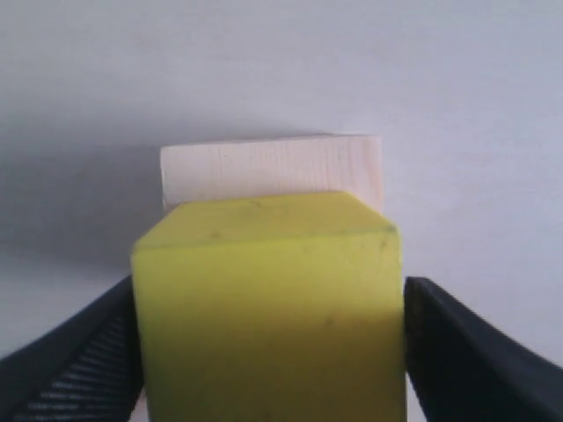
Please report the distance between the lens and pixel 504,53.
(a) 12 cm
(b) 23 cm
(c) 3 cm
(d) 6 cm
(b)
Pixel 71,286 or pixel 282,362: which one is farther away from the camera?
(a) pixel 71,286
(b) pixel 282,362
(a)
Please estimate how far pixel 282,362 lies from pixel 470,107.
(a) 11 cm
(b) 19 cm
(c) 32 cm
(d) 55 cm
(b)
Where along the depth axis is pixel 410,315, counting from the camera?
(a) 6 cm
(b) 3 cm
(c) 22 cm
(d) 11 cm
(d)
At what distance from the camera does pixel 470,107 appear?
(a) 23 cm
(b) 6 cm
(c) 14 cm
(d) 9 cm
(a)
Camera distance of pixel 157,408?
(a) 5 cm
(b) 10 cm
(b)
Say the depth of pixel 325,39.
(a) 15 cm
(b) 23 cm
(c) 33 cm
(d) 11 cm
(b)
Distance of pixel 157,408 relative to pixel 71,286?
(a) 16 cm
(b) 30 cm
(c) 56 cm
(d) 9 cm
(a)
